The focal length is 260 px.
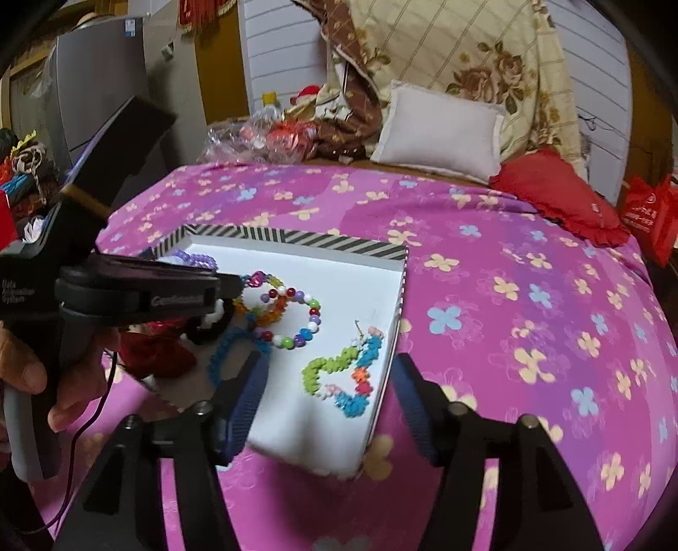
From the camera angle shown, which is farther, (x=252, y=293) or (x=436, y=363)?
(x=252, y=293)

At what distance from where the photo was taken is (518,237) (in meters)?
0.34

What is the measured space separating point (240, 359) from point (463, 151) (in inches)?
30.72

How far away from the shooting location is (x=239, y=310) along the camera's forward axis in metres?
0.25

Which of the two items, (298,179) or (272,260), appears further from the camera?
(298,179)

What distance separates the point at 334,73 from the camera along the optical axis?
720 millimetres

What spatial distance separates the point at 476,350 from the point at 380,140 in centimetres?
75.8

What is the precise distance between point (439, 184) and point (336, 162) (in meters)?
0.41

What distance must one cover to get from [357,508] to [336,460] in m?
0.04

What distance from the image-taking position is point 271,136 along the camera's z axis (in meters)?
0.79

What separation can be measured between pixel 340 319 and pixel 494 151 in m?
0.77

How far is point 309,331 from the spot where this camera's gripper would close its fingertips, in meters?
0.10

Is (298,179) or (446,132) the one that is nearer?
(298,179)

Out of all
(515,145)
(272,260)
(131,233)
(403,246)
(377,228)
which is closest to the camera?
(403,246)

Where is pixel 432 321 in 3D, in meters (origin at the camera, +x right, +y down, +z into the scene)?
(0.101, 0.030, 0.234)

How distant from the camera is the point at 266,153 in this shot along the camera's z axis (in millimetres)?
791

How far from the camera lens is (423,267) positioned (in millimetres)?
293

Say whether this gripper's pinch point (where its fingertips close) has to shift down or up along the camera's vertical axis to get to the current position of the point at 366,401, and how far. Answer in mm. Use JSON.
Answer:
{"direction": "down", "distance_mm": 45}

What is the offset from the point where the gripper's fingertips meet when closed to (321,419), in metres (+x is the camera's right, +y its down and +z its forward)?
(-0.005, 0.058, 0.043)

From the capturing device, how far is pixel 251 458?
0.15 m

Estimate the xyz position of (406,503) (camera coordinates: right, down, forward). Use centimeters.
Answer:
(5.2, 13.9, 12.0)

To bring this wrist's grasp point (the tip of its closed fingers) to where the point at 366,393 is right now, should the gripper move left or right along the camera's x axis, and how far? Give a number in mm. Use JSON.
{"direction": "right", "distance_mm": 29}

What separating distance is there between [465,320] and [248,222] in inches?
13.93

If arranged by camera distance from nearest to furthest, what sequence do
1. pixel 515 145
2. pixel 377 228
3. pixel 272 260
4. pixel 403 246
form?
pixel 403 246, pixel 272 260, pixel 377 228, pixel 515 145

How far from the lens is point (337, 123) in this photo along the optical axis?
28.74 inches

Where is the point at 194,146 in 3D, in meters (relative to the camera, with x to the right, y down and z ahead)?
(-0.846, -0.919, 1.313)

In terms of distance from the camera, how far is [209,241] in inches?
13.96
